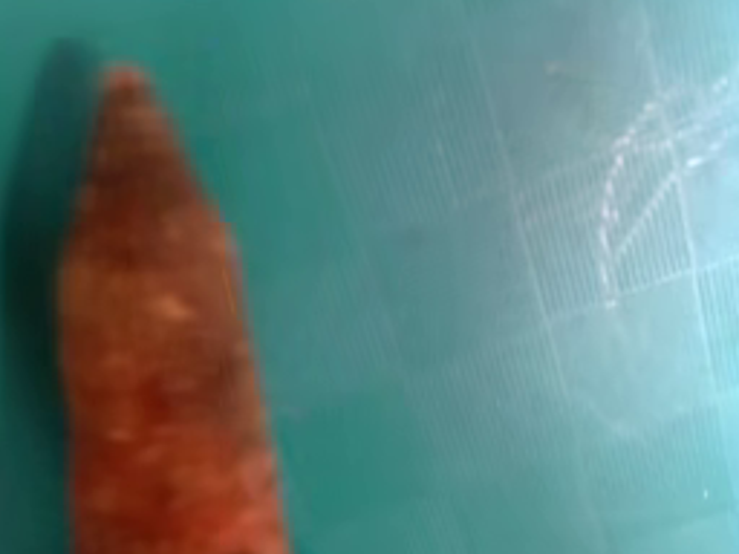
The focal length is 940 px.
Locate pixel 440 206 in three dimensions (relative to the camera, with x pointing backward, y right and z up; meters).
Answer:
(-0.078, 0.005, 0.005)

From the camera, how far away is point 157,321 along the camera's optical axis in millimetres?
70

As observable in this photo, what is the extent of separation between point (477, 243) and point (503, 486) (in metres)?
0.02

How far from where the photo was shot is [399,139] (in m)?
0.07

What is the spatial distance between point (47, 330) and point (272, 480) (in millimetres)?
23

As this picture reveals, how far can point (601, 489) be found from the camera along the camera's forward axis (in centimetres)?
8.9

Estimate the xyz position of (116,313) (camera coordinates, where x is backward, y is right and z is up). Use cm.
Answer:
(-7.0, -1.9, -0.3)

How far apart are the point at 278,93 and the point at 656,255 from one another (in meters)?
0.03

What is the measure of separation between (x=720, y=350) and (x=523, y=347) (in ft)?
0.06

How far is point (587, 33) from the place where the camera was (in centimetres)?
7.5

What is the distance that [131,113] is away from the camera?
0.07 meters

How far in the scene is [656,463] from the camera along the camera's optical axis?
3.50 inches

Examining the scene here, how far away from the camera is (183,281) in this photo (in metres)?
0.07

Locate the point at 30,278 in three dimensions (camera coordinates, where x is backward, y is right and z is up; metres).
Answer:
(-0.074, -0.028, 0.000)

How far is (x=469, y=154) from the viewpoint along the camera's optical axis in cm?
7.7

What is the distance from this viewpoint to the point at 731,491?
91 millimetres
